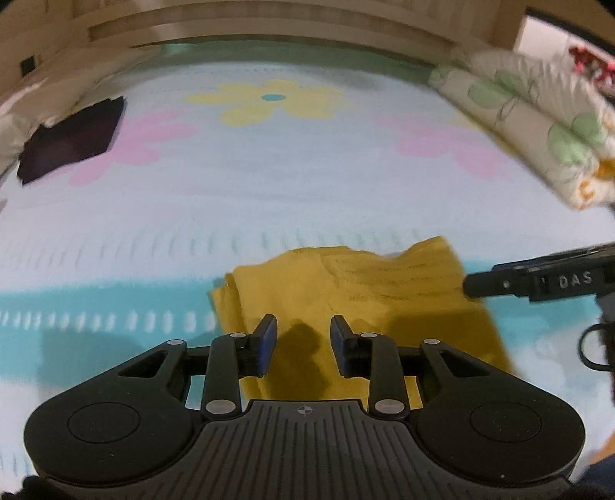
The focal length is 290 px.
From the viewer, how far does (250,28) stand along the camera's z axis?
78.6 cm

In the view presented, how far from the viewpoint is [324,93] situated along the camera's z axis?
548mm

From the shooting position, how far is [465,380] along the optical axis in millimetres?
66

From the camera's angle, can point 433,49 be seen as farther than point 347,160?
Yes

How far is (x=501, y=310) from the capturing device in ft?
0.787

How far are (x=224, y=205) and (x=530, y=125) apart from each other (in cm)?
67.7

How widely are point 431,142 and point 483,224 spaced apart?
21.1 cm

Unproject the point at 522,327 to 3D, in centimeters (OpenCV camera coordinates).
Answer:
(22.7, 7.1, 22.9)

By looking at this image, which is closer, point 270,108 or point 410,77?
point 270,108

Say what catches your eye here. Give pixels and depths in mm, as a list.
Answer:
- flowered bedsheet (308,185): 329 mm
- dark folded garment (73,140): 345 mm

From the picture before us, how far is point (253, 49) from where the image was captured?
771 millimetres

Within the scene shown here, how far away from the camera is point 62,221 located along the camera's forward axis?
25.2 cm

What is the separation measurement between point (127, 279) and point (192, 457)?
219 mm

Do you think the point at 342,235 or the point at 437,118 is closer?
the point at 342,235

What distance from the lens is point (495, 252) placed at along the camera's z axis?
0.295 metres

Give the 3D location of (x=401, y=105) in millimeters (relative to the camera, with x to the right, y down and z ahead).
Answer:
(225, -358, 572)

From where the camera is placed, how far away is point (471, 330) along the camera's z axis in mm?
189

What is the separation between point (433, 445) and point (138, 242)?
28.0 cm
